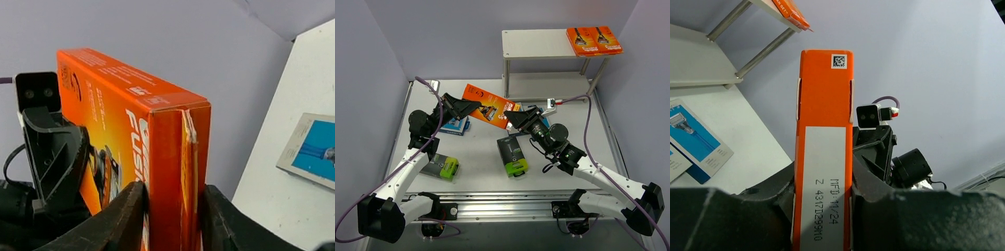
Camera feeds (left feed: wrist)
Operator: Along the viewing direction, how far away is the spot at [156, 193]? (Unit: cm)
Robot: approximately 12.9 cm
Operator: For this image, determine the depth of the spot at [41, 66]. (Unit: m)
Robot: approximately 0.713 m
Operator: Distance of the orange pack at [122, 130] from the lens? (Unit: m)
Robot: approximately 0.153 m
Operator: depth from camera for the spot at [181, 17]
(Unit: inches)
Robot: approximately 32.4 in
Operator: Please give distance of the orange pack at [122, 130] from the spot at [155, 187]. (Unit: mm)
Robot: approximately 36 mm
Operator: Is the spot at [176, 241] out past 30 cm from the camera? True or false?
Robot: false
